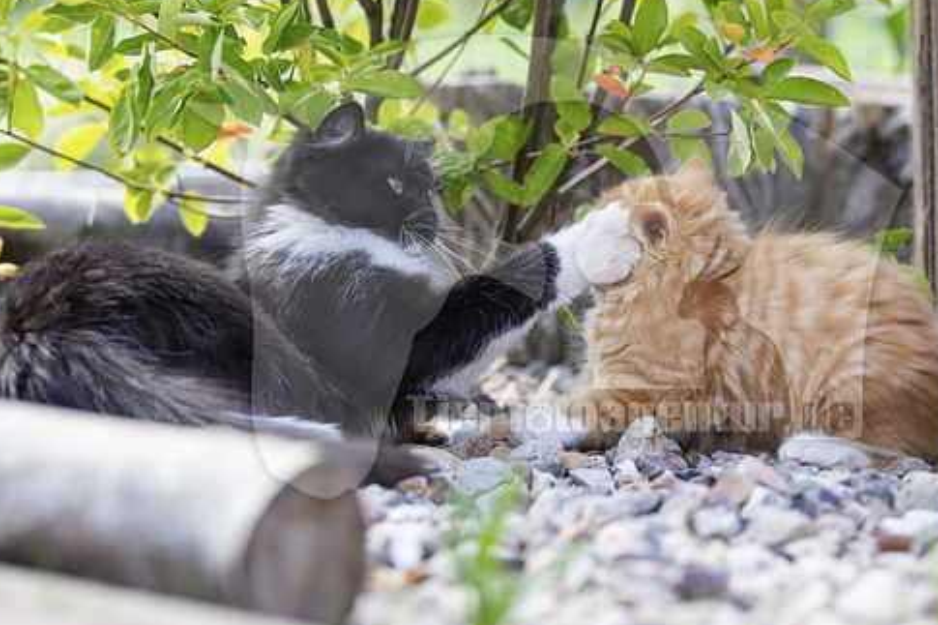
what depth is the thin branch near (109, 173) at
98 cm.
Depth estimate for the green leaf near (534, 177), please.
85 cm.
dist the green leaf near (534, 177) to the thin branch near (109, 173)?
29 cm.
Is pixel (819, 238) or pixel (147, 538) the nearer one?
Pixel (147, 538).
